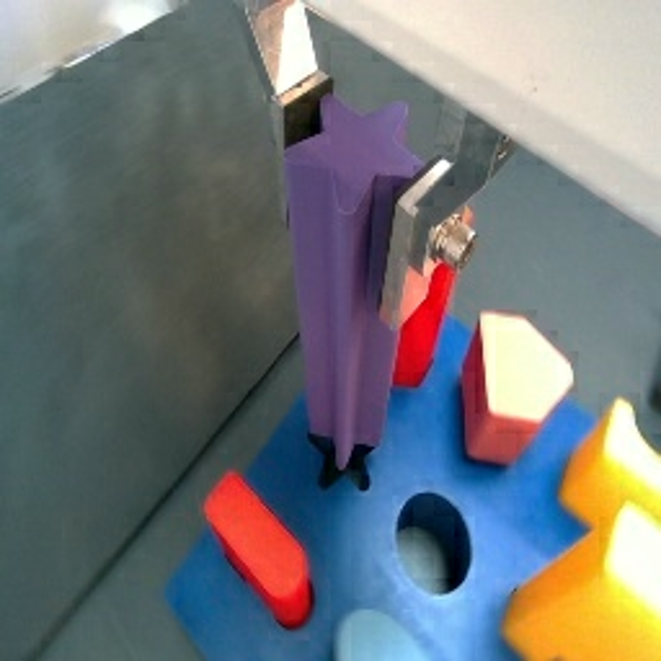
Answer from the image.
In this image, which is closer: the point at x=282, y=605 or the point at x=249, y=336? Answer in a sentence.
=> Comparing the point at x=282, y=605 with the point at x=249, y=336, the nearer to the camera is the point at x=282, y=605.
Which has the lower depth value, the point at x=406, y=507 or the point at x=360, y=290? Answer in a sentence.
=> Between the point at x=406, y=507 and the point at x=360, y=290, the one more in the foreground is the point at x=360, y=290.
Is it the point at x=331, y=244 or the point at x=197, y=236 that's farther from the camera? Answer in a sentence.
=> Of the two, the point at x=331, y=244 and the point at x=197, y=236, the farther is the point at x=197, y=236.
